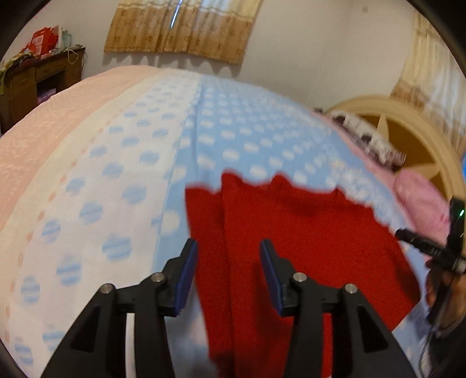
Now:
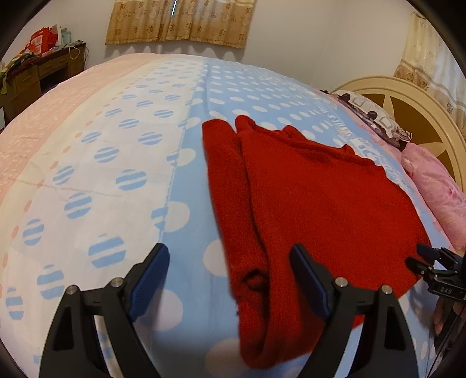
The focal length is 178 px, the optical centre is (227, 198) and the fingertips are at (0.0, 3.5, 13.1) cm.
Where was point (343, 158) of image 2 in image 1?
[331, 205]
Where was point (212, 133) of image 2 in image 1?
[196, 202]
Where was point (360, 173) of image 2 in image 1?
[349, 223]
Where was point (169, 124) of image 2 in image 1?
[154, 175]
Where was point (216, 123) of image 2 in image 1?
[198, 191]
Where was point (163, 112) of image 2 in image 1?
[149, 156]
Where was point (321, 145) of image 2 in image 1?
[309, 194]
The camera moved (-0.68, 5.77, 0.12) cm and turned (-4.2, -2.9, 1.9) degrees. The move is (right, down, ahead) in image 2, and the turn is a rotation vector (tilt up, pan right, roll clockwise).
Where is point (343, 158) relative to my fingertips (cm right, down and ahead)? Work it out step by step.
In image 1: (331, 205)
Lens distortion: too large to triangulate
Estimated depth ≈ 24.1 cm
Right of the camera ≈ 18.8 cm
Down from the camera ≈ -6.6 cm
From the fingertips = (right, down, depth) − fingertips = (18.8, -6.6, 24.1) − (0.0, 3.5, 13.1) = (18.8, -10.1, 11.0) cm
Between the fingers? no
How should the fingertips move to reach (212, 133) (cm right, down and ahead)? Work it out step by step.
In image 1: (196, 202)
Lens distortion: small
Without the rotation = (196, 202) rotated by (4.2, 2.9, -1.9) degrees = (205, 190)
Shift in y = 190 − 133 = 57 px
Pixels from centre = 190 − 198 = -8 px
Depth = (focal length × move down − pixels from centre × move ahead) ÷ shift = (178 × 5.77 − (-8) × 0.12) ÷ 57 = (1027.06 − (-0.96)) ÷ 57 = 1028.02 ÷ 57 = 18.0 cm
Right of the camera ≈ -1.6 cm
Down from the camera ≈ -6.9 cm
From the fingertips = (right, down, depth) − fingertips = (-1.6, -6.9, 18.0) − (0.0, 3.5, 13.1) = (-1.6, -10.4, 4.9) cm
Between the fingers? no
